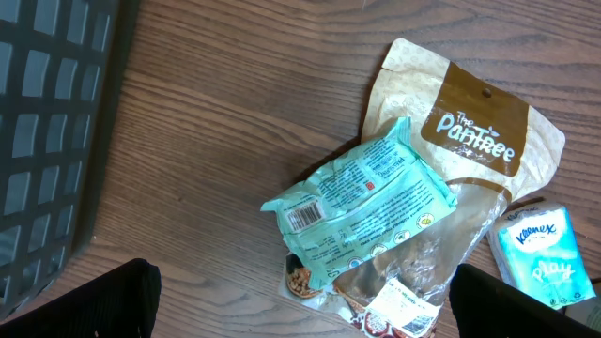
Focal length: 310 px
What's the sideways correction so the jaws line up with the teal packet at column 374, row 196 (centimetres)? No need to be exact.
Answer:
Close to 5 cm right.
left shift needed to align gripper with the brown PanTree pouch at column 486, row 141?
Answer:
no
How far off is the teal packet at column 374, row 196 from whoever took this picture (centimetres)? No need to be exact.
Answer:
The camera is 21 cm from the teal packet at column 374, row 196.
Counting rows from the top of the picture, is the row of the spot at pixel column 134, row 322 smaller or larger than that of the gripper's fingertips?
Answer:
The row number is larger for the spot at pixel column 134, row 322.
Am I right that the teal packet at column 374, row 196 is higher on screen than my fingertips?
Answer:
Yes.
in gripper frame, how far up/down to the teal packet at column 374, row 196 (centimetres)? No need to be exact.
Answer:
For the arm to point straight at the teal packet at column 374, row 196, its up/down shift in gripper coordinates is 4 cm down.
